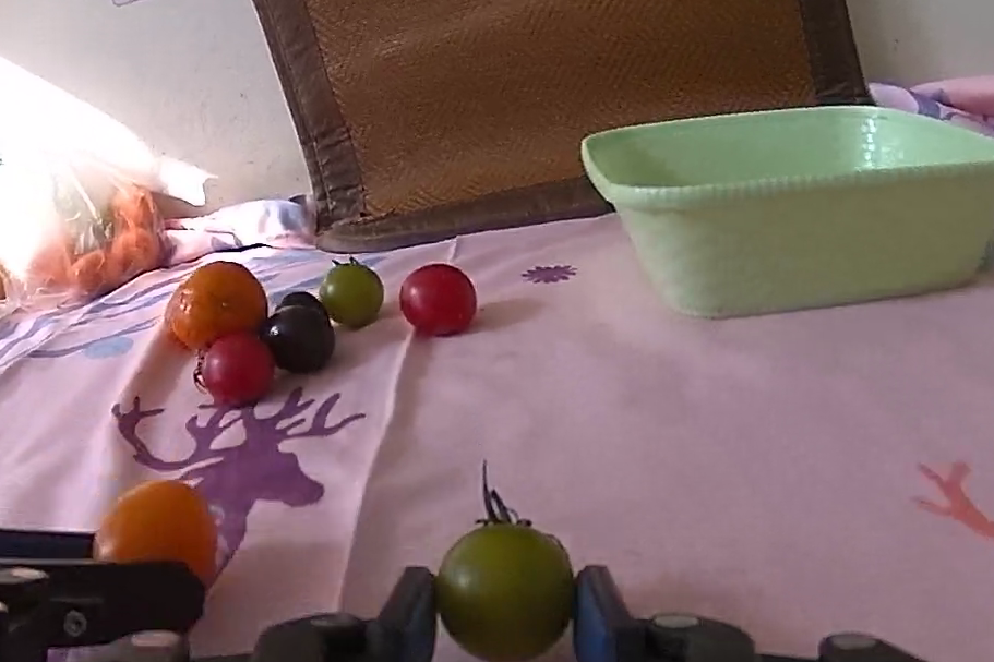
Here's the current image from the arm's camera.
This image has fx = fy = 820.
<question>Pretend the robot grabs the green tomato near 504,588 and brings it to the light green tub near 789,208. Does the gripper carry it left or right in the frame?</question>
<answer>right</answer>
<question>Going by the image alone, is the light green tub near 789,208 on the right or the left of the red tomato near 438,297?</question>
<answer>right</answer>
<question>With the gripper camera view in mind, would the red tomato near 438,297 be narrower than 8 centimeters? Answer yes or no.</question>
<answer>yes</answer>
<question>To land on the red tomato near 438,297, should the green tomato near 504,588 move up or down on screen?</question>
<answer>up</answer>
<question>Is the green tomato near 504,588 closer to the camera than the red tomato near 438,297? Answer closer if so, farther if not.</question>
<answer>closer</answer>
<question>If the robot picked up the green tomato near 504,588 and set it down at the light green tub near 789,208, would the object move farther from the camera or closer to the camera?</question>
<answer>farther</answer>
